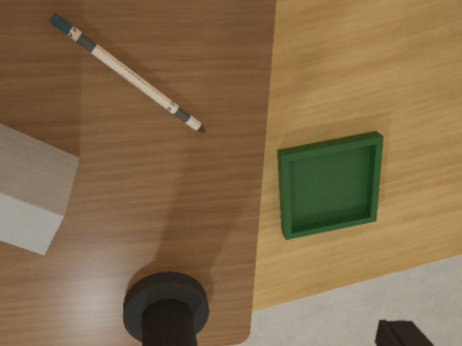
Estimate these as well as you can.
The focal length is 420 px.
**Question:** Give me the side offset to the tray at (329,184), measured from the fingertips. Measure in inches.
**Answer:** 5.5 in to the right

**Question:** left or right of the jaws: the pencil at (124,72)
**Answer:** Left

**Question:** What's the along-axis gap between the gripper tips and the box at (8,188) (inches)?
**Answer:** Around 6.6 in

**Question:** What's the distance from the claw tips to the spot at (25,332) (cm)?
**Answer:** Around 39.7 cm

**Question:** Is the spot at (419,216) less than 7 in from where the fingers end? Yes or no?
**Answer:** No

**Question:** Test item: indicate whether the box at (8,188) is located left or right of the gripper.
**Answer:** Left

